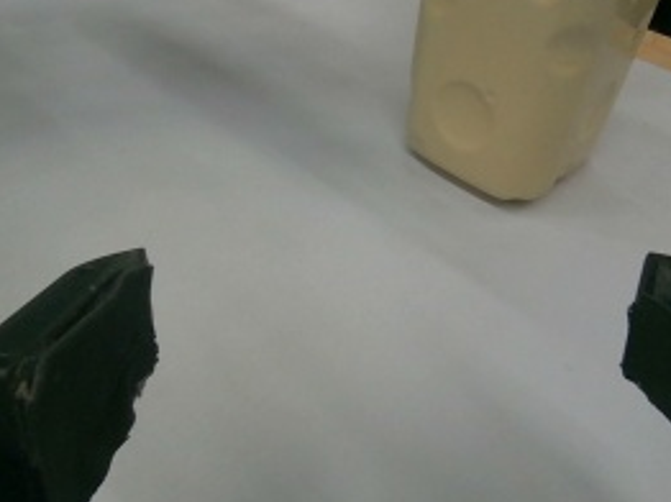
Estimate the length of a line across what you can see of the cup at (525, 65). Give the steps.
Real size: about 9.6 cm
Edge pixels: (413, 55), (627, 75)
Size in pixels = sqrt((627 - 413)^2 + (75 - 55)^2) = 215 px
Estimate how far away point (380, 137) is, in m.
0.310
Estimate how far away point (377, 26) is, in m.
0.402
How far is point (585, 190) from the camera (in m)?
0.283
